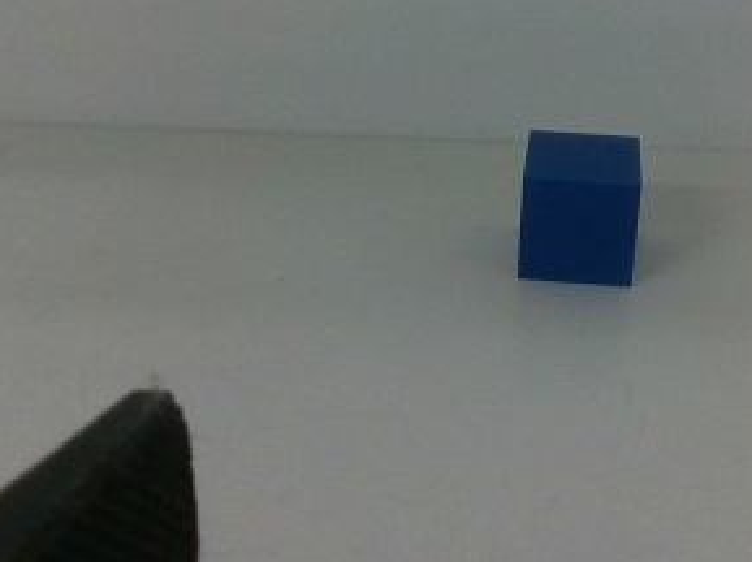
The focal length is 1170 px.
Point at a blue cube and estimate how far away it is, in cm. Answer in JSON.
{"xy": [581, 206], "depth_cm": 49.8}
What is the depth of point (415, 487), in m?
0.393
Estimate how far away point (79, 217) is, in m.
0.562
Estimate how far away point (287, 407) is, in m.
0.431
